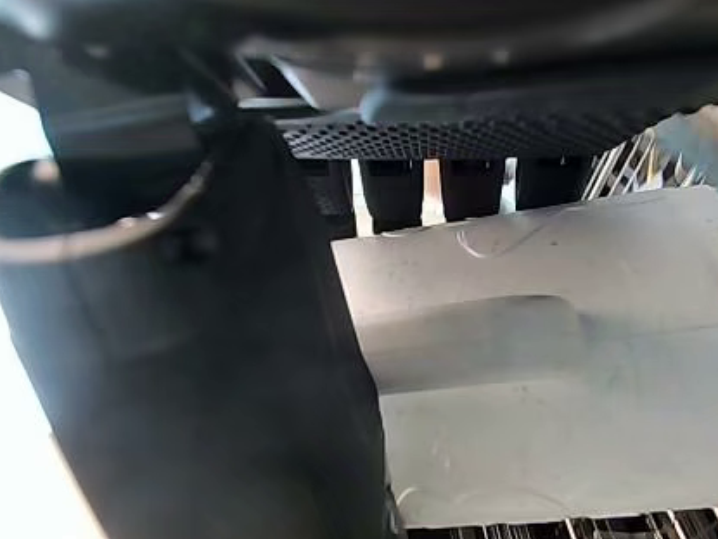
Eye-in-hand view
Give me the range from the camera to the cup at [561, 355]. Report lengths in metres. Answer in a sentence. The camera is separated from the cup at [561, 355] by 0.083 metres.
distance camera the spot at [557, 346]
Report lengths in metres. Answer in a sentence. The distance from the camera to the spot at [557, 346] is 0.083 metres.
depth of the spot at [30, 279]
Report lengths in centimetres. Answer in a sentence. The depth of the spot at [30, 279] is 4.8 centimetres.
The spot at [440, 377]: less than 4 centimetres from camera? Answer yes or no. no
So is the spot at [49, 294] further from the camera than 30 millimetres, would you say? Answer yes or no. yes
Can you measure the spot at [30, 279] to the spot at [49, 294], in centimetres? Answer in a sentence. A straight line from the spot at [30, 279] to the spot at [49, 294] would be 0.2 centimetres long.
